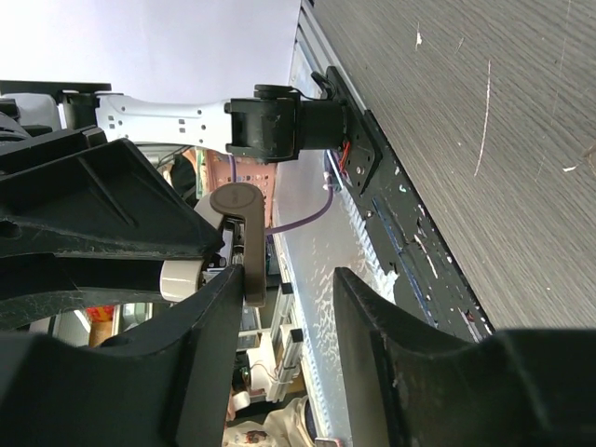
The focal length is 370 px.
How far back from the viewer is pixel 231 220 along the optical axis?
17.0 cm

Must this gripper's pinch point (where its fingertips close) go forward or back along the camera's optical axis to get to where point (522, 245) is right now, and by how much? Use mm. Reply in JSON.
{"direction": "forward", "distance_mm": 86}

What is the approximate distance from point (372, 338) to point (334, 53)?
52.4 centimetres

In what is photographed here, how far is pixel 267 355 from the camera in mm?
999

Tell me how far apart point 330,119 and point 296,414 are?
86.2 cm

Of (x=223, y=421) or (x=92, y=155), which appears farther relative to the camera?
(x=92, y=155)

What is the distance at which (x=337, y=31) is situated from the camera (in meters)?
0.51

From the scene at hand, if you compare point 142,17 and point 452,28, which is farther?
point 142,17

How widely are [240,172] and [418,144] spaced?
0.61 m

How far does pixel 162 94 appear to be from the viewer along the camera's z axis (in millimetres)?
721

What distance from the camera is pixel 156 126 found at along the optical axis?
0.46 metres

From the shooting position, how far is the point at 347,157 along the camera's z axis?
0.47 meters

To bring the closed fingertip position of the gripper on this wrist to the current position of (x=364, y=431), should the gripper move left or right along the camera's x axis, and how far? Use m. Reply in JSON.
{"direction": "right", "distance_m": 0.018}

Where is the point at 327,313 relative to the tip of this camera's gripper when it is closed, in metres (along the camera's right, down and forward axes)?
(0.060, 0.126, 0.466)

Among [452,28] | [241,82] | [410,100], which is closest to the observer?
[452,28]

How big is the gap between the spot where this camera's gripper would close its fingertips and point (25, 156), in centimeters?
12.9

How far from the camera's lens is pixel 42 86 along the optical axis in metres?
0.45

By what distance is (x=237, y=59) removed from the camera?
27.69 inches

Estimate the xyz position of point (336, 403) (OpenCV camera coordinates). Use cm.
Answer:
(7.1, 28.8, 59.5)

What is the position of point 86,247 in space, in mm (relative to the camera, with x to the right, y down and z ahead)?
(-83, 8, 145)

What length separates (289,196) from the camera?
826 millimetres

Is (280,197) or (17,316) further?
(280,197)

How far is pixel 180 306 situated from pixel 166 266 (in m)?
0.05

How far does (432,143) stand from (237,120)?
22.2cm

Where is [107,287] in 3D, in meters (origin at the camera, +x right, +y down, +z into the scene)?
(-0.084, 0.027, 0.164)

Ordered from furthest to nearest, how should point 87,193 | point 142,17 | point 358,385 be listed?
point 142,17
point 87,193
point 358,385

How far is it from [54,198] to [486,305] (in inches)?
11.07
